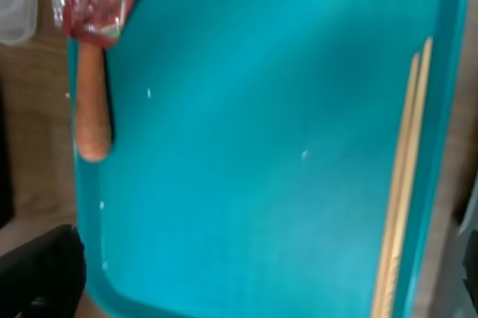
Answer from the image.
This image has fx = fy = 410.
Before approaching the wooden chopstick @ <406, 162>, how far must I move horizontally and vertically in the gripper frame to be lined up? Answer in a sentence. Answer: The in-plane displacement from the gripper axis to the wooden chopstick @ <406, 162> amounts to 3.7 inches to the right and 3.7 inches down.
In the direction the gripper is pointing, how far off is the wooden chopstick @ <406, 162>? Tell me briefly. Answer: Something like 7.1 inches.
